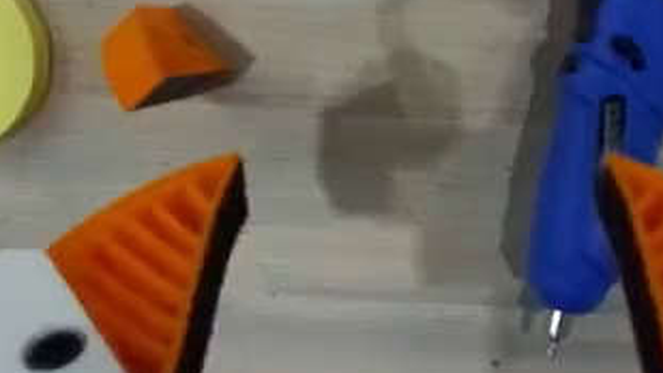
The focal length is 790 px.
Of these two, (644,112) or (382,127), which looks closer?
(644,112)

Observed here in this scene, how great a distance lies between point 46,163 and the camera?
389 millimetres

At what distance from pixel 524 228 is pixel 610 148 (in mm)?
70

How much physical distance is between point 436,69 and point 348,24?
4.6 centimetres

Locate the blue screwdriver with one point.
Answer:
(629, 73)

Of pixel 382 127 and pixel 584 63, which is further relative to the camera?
pixel 382 127

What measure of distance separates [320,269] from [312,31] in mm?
114

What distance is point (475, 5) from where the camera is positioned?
1.148ft

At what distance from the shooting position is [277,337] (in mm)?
395

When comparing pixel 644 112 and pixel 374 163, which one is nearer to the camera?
pixel 644 112

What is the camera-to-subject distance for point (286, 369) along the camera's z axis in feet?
1.305

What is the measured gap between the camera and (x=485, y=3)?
349 mm

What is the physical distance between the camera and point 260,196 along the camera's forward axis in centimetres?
38.0

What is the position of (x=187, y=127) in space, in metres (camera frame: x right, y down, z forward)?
(-0.067, -0.028, 0.378)

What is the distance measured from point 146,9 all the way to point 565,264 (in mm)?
205

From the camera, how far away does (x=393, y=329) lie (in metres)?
0.387

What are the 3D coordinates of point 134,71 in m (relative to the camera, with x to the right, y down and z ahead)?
(-0.071, -0.042, 0.291)

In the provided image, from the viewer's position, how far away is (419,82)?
0.360 metres
